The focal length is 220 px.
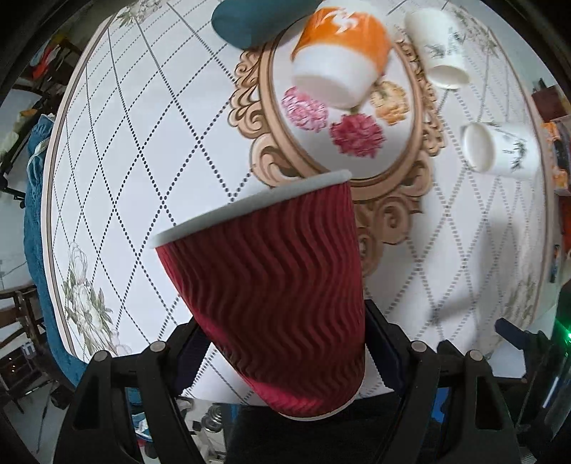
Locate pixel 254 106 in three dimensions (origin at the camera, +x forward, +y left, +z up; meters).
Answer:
(0.154, 0.026, 0.112)

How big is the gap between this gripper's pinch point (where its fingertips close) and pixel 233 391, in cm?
16.4

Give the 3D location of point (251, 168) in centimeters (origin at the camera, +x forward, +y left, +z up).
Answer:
(15.9, 2.7, 5.6)

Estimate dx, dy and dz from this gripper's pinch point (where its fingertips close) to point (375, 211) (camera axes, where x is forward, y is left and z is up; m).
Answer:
(0.033, -0.072, 0.059)

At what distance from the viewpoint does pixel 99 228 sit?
16.4 centimetres

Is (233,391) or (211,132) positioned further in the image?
(233,391)

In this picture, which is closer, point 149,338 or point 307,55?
point 307,55

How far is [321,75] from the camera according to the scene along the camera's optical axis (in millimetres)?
139

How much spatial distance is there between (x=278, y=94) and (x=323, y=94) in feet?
0.122

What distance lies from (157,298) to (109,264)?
69 millimetres

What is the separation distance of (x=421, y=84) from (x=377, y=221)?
159 millimetres

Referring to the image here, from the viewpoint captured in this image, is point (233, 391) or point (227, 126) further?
point (233, 391)

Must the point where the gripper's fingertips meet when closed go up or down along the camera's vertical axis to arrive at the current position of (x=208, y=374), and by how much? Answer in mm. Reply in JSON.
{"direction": "down", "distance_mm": 109}

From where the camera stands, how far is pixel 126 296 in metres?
0.171

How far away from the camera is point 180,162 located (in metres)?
0.158

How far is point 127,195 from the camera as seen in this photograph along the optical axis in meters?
0.161

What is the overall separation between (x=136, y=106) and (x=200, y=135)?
0.315ft

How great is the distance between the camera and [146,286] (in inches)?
6.68

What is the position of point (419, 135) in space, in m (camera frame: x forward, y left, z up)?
(0.154, -0.121, 0.097)

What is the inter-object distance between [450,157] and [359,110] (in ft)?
0.329

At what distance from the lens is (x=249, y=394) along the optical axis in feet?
0.657

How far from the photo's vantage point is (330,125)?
0.157 metres

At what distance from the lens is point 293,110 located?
0.506 feet

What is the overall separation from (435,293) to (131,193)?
0.983 feet

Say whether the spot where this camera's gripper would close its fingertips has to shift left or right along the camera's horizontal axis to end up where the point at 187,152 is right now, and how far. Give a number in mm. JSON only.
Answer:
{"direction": "left", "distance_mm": 82}
